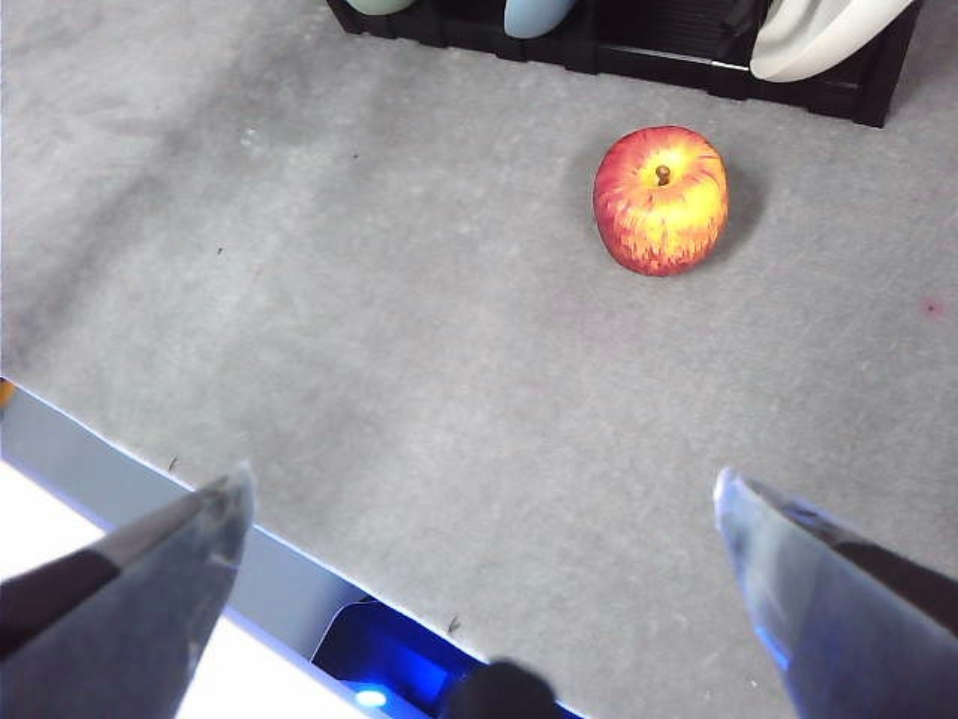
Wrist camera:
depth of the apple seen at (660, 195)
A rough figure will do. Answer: Approx. 34 cm.
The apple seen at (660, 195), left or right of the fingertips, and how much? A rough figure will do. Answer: Right: 9 cm.
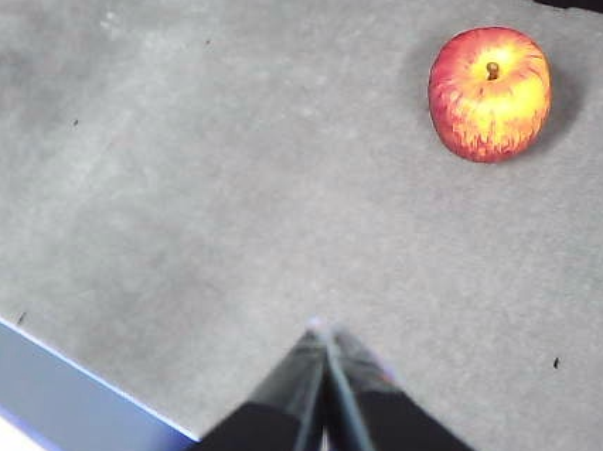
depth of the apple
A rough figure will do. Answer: Approx. 35 cm.
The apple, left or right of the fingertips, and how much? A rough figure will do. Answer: Right: 9 cm.
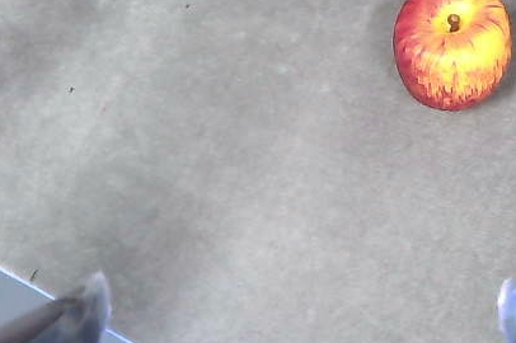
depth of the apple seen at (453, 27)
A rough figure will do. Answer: Approx. 34 cm.
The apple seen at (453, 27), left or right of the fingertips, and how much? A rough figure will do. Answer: Right: 9 cm.
